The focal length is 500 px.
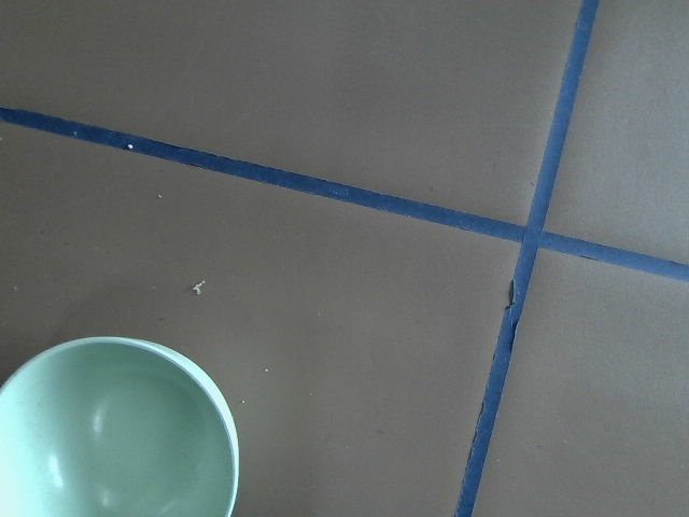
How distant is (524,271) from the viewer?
0.998 ft

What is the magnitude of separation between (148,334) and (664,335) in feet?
1.044

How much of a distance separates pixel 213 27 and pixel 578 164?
0.777 feet

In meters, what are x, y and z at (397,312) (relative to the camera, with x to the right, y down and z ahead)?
(0.032, 0.034, 0.306)

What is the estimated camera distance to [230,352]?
1.011 feet

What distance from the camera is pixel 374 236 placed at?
305 millimetres

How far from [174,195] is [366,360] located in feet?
0.510

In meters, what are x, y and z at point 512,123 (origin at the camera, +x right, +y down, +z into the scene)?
(0.101, -0.081, 0.302)

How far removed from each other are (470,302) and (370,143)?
0.115m

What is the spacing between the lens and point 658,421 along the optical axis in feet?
1.003

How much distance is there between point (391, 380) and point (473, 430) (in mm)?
59

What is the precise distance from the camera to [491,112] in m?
0.302

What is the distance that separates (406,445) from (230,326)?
131mm

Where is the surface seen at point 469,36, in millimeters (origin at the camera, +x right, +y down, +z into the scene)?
(75, -134, 301)

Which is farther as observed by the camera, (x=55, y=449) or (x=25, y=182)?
(x=25, y=182)

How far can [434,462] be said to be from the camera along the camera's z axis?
30.8 cm

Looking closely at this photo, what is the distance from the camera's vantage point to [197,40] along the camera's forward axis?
30.3 centimetres

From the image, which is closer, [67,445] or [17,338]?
[67,445]

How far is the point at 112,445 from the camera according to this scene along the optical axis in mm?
300

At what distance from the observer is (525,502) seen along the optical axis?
308 millimetres
